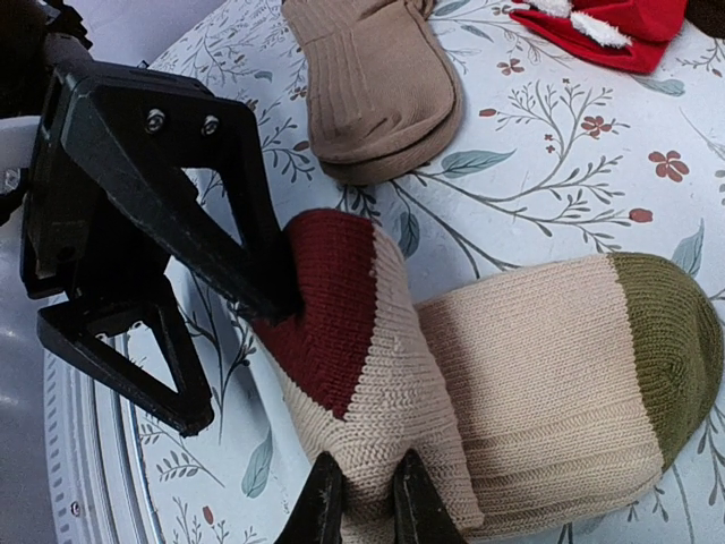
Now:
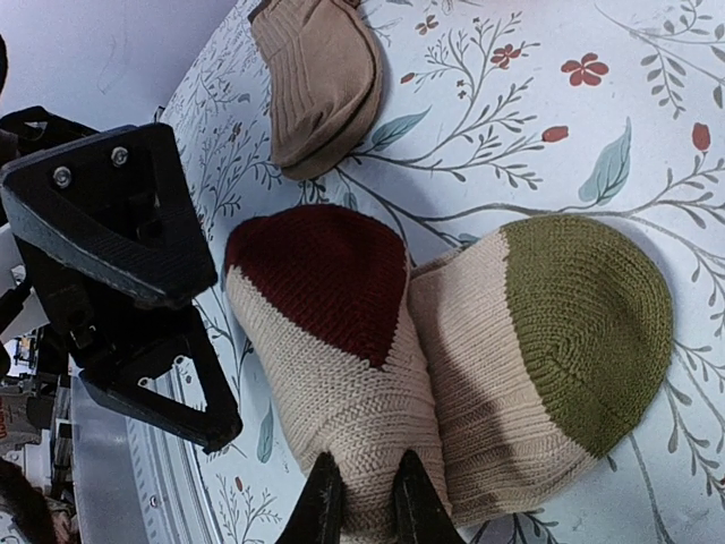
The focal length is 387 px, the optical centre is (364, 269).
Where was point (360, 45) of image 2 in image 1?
[436, 63]
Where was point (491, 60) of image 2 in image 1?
[581, 125]
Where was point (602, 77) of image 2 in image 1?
[683, 176]
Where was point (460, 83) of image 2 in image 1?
[548, 137]
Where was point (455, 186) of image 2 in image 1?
[541, 239]
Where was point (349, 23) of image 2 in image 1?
[420, 35]
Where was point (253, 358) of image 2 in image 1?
[246, 372]
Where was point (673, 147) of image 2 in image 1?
out of view
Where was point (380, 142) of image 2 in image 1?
[451, 169]
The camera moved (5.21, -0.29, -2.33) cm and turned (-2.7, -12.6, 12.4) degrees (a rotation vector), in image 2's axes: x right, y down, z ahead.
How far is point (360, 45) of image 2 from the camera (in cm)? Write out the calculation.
Match in image 1: (436, 63)
Lens distortion: too large to triangulate
Estimated depth ≈ 18.7 cm
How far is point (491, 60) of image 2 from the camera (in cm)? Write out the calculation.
Match in image 1: (581, 125)
Lens distortion: too large to triangulate
Estimated depth ≈ 13.7 cm
